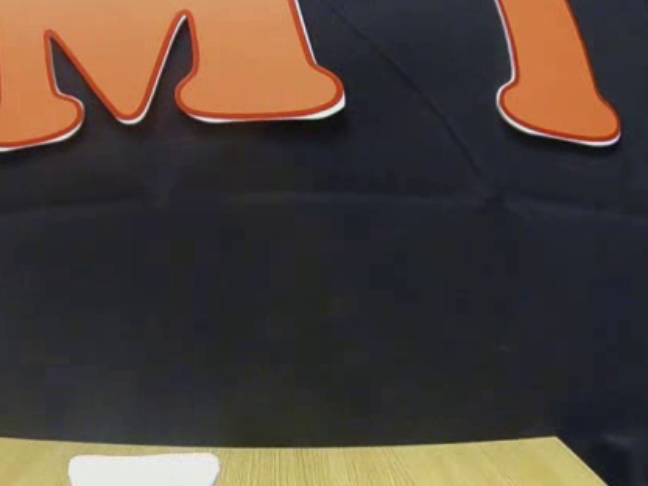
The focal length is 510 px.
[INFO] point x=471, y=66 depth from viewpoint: 43.2 cm.
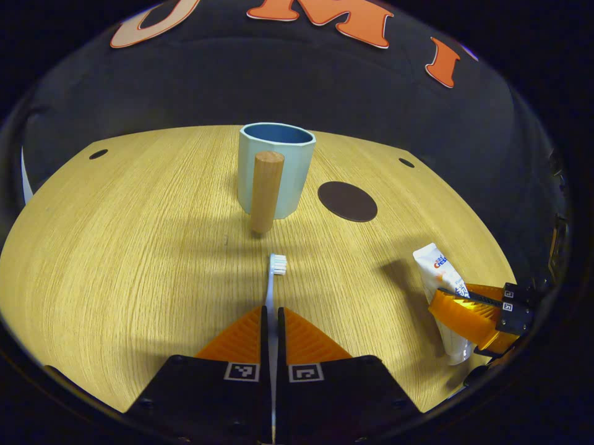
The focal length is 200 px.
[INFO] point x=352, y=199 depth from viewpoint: 30.4 cm.
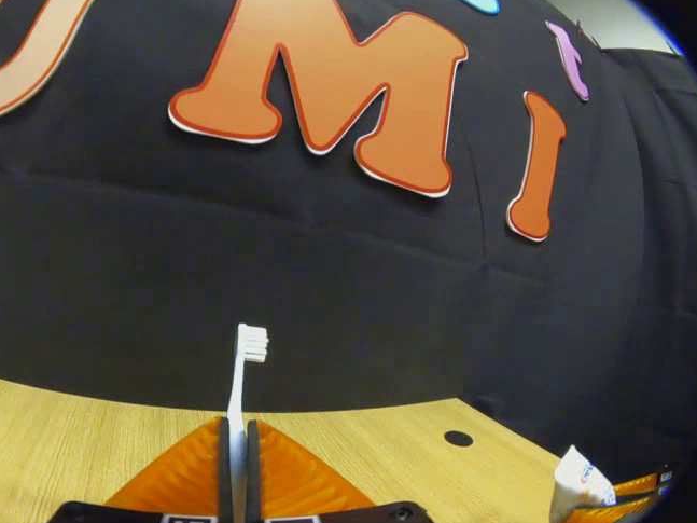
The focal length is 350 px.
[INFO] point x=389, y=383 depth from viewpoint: 55.3 cm.
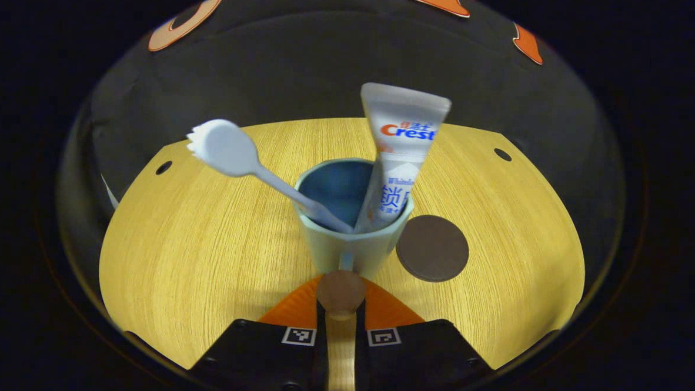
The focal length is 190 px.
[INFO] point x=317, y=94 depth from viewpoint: 37.0 cm.
